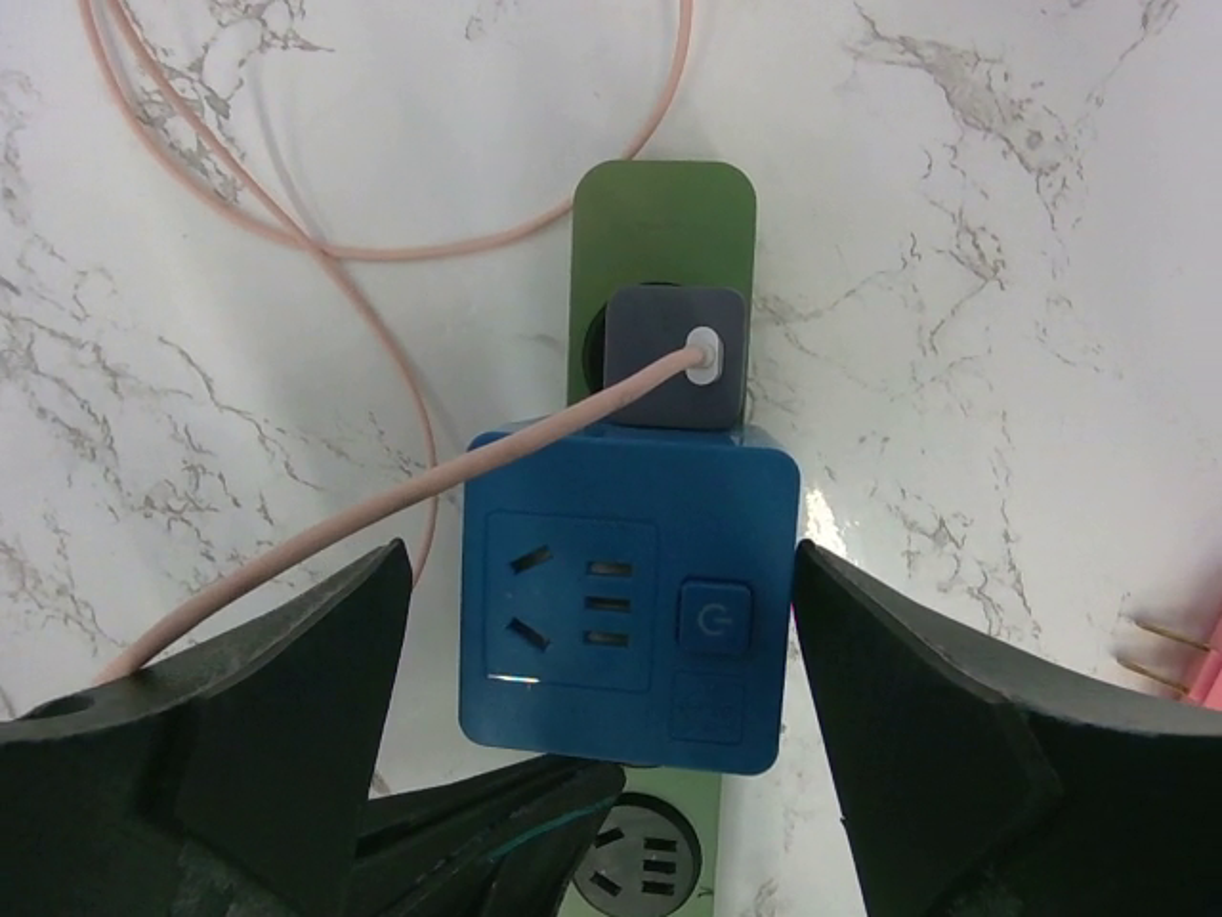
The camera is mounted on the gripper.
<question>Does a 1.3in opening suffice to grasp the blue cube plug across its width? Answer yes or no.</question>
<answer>no</answer>
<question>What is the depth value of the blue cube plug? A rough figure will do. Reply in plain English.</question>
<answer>Looks like 5in.</answer>
